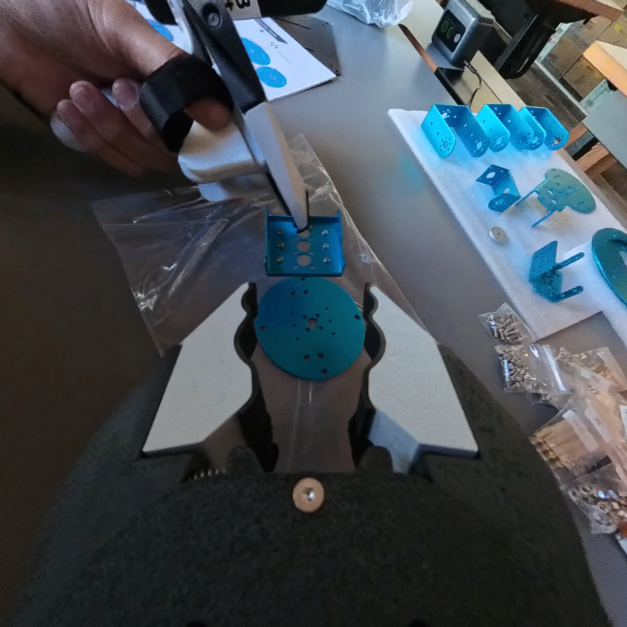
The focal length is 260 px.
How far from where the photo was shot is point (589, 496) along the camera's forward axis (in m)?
0.183

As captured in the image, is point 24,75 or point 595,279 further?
point 595,279

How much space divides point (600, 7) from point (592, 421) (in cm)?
192.8

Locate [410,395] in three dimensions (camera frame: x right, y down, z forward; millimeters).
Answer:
(27, 23, 73)

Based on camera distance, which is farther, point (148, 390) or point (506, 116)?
point (506, 116)

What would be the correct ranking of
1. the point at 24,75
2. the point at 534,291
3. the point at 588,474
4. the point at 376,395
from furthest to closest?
the point at 534,291 > the point at 588,474 > the point at 24,75 > the point at 376,395

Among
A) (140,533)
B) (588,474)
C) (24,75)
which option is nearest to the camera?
(140,533)

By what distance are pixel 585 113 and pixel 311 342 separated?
14.568 ft

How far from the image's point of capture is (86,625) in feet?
0.119

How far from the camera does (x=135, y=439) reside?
2.47 inches

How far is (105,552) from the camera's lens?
0.043 m

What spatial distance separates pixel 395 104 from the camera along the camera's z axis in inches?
13.63

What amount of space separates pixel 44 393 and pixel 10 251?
93 mm

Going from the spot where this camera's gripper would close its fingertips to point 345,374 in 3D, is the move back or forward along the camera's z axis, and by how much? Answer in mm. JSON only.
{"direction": "forward", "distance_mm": 31}

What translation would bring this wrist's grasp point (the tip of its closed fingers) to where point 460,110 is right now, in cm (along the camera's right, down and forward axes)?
(18.4, -23.8, 17.5)

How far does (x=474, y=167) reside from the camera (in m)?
0.326

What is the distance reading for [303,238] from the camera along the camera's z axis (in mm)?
159

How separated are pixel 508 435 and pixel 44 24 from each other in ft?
0.830

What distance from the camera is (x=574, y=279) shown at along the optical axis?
0.286 m

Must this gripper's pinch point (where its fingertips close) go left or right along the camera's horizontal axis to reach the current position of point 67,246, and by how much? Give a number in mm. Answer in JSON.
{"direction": "left", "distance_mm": 157}

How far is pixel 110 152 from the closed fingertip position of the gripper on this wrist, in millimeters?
151

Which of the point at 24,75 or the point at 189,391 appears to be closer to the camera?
the point at 189,391

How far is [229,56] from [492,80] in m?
0.573

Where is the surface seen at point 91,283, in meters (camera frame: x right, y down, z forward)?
(-0.138, -0.019, 0.164)

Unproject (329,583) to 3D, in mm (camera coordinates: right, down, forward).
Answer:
(2, 41, 40)

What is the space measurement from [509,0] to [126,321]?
78.88 inches

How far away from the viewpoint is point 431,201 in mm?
284
